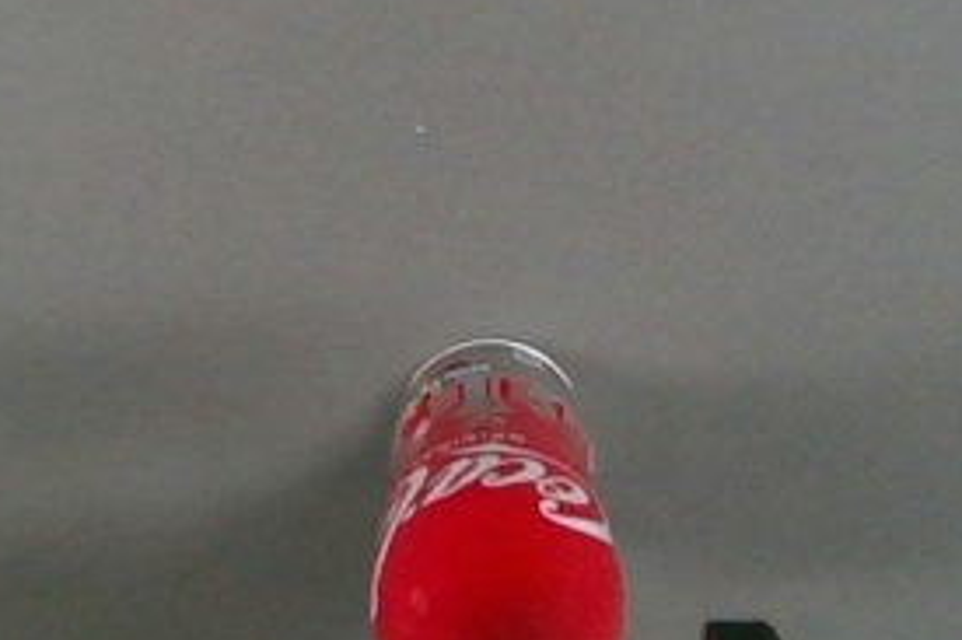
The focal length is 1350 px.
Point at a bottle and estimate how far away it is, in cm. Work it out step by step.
Location: (494, 599)
Edges: (376, 633), (620, 633)
Size in pixels = 620 - 376 = 244 px
Real size: about 4.4 cm
Distance = focal length * real size / size in pixels = 1350 * 4.4 / 244 = 24.3 cm
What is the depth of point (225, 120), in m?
0.360
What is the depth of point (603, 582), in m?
0.246
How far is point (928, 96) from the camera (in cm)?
35.5
